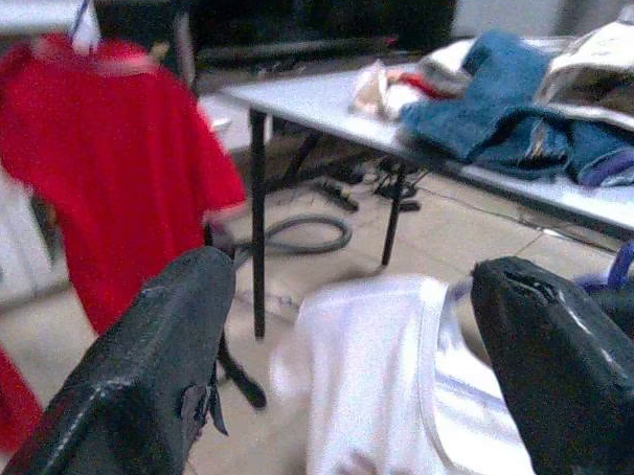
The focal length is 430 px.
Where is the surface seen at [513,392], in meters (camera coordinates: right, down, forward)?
(0.038, 0.030, 0.082)

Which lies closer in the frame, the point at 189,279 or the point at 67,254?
the point at 189,279

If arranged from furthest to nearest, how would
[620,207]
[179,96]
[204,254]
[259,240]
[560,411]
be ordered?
[259,240]
[179,96]
[620,207]
[204,254]
[560,411]

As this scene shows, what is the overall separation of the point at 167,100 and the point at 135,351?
0.725 m

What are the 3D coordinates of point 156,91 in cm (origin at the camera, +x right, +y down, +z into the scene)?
(-26.5, -24.0, 70.0)

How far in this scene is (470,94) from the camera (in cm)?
61.6

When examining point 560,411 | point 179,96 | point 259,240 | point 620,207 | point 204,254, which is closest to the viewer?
point 560,411

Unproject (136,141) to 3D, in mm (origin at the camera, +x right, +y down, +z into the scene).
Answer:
(-314, -166, 739)

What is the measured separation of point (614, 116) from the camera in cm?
53.0

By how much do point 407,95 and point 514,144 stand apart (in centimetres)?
23.3

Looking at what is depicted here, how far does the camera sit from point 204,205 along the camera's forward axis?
0.807 m

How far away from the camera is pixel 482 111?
0.554 meters

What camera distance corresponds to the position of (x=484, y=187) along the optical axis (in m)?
0.524

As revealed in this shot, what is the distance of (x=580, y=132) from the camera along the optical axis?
0.537 m

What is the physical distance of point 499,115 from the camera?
53.7 cm

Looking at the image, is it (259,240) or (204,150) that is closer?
(204,150)

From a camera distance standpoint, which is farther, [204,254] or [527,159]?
[527,159]

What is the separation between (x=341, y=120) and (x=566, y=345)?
0.672 metres

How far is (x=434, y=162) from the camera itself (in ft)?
1.859

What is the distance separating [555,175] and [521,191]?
7.4cm

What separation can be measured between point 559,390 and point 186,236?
826mm

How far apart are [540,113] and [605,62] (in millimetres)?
97

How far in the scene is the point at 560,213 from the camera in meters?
0.475
